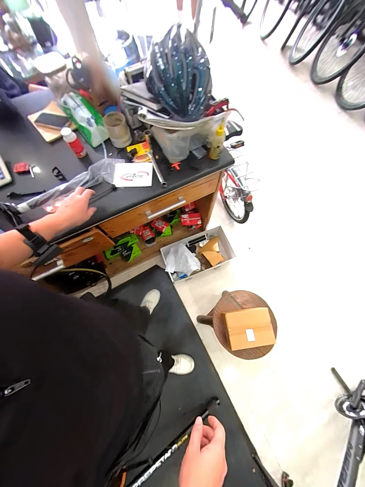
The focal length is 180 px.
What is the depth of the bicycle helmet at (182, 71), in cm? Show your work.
Opposite edges: (179, 22), (179, 121)
Physical span: about 29.9 cm
Apparent span = 121 - 22 = 99 px
Depth = focal length * physical span / apparent span = 180 * 29.9 / 99 = 54.4 cm
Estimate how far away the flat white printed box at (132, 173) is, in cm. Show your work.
Opposite edges: (113, 175), (152, 175)
Physical span: about 14.8 cm
Apparent span = 152 - 113 = 39 px
Depth = focal length * physical span / apparent span = 180 * 14.8 / 39 = 68.3 cm
